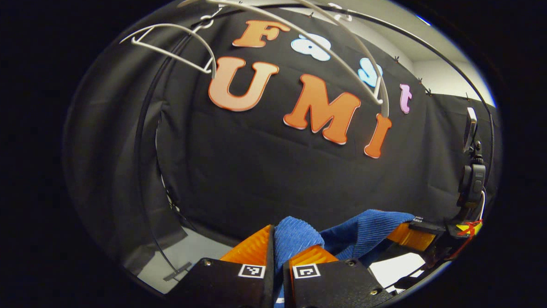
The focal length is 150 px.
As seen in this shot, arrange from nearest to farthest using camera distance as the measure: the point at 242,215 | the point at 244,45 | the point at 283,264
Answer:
the point at 283,264 < the point at 244,45 < the point at 242,215

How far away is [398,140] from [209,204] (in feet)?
4.122

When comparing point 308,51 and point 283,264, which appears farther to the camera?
point 308,51

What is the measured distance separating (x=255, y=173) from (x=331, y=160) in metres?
0.385

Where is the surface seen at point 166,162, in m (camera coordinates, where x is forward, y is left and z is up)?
(0.710, 0.637, -0.055)

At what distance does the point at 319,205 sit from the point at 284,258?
750 millimetres

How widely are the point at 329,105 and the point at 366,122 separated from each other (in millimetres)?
247

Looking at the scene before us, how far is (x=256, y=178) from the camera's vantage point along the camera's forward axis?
71.4cm

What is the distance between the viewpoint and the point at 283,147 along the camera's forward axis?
0.677m

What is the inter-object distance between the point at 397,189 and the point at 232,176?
1.069m

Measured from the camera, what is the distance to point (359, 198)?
76.1 centimetres

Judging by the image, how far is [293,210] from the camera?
2.483 feet

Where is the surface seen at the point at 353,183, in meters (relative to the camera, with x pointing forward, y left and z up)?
(0.733, -0.454, -0.188)

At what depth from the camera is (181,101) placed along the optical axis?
624 millimetres

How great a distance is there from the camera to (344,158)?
27.44 inches

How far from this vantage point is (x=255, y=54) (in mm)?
575

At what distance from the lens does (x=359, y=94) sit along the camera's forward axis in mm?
625

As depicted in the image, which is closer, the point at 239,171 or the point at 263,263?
the point at 263,263

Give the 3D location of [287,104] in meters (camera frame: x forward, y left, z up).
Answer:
(0.633, -0.062, 0.257)

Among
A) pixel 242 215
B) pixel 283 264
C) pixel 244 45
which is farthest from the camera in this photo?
pixel 242 215

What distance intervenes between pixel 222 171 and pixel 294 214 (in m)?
0.472

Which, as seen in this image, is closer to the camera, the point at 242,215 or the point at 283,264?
the point at 283,264

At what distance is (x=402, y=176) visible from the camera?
71.2 centimetres
